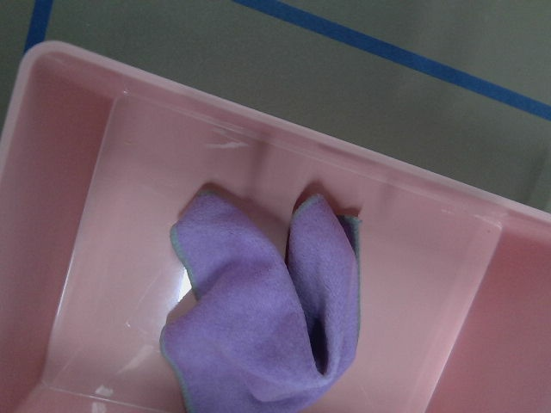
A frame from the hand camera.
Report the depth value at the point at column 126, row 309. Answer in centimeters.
roughly 28.4 centimeters
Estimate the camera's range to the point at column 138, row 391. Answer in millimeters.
roughly 297 millimeters
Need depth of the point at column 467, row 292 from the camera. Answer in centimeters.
roughly 31.4 centimeters
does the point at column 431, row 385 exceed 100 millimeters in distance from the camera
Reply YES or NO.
YES
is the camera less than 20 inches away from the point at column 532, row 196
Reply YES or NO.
YES
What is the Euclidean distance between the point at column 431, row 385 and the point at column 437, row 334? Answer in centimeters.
roughly 4.6 centimeters
